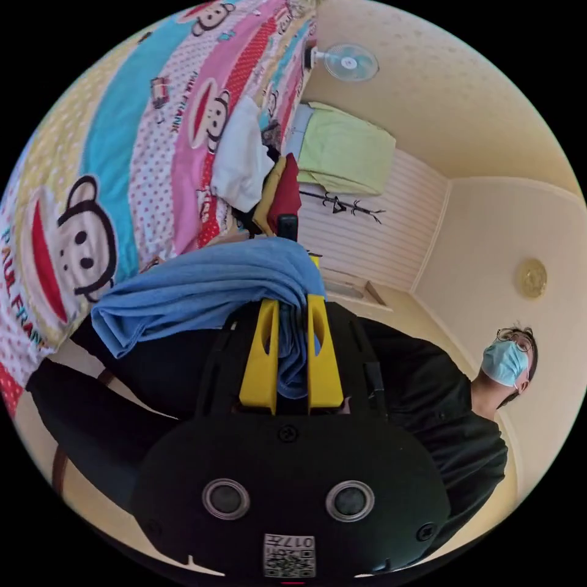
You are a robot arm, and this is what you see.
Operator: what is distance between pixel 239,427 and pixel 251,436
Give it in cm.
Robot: 0.5 centimetres
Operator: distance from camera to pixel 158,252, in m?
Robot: 0.255 metres
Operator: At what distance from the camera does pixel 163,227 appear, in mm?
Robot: 245 millimetres
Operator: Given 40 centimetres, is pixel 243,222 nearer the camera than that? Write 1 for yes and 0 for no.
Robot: 0
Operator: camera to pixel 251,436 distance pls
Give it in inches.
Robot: 1.8 inches
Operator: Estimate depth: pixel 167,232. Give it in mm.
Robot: 260 millimetres
